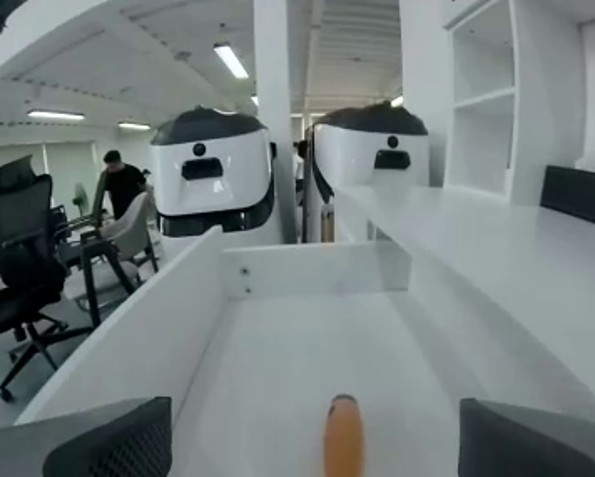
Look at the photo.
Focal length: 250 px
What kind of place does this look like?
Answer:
It looks like an indoor office or workshop with long ceiling lights.
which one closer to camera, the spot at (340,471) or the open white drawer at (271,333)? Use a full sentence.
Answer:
Comparing how far the spot at (340,471) and the open white drawer at (271,333) are from the camera, the nearer is the spot at (340,471).
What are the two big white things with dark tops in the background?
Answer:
Large machines, possibly robots
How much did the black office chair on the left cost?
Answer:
The photo doesn't show what the chair cost, so I can't tell.
